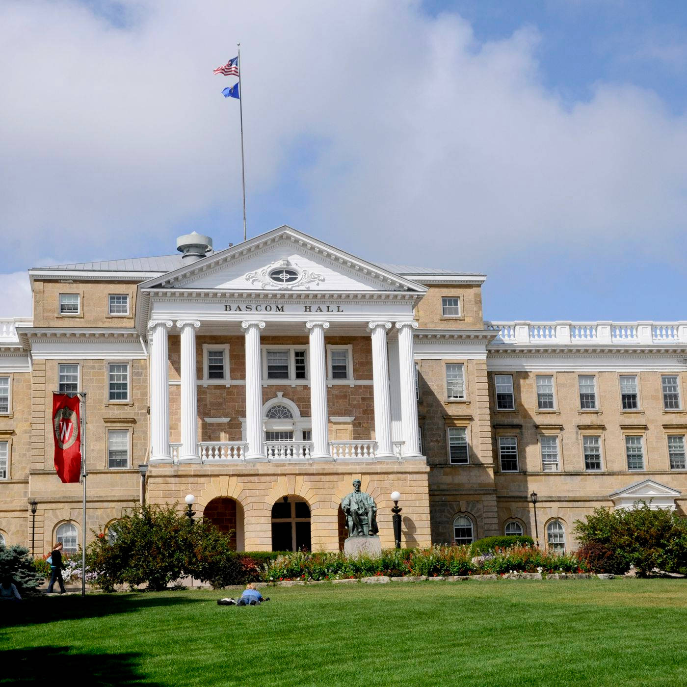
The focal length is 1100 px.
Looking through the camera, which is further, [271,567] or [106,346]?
[106,346]

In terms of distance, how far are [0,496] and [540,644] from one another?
122 ft

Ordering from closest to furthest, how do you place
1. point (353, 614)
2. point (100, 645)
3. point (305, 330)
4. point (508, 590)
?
point (100, 645)
point (353, 614)
point (508, 590)
point (305, 330)

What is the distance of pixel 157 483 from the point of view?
44500 millimetres

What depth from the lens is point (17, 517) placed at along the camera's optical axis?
169ft

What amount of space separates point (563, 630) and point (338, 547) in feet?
80.6

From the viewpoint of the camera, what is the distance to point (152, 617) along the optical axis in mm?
24234

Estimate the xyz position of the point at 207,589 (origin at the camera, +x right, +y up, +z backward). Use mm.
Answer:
(-4088, -7374, -33000)

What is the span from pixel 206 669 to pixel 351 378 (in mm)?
33455

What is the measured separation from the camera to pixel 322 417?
153 feet

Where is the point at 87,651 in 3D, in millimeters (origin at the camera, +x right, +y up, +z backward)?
(-4574, -5502, -19609)

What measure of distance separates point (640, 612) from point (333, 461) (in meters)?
23.4

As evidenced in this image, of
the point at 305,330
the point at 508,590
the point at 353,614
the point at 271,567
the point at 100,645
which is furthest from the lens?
the point at 305,330

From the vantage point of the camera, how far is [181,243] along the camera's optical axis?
191 ft

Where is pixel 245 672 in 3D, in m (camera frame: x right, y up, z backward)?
(-1.60, -5.36, -17.89)

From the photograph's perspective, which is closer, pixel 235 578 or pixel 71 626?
pixel 71 626

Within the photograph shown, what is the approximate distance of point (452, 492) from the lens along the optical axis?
53.8 m

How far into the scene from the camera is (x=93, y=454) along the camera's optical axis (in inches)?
2028

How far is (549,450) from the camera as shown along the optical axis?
189ft

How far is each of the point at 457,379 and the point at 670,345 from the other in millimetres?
12442

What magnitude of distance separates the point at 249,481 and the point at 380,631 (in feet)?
78.6

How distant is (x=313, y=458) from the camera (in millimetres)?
46219

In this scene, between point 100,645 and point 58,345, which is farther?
point 58,345
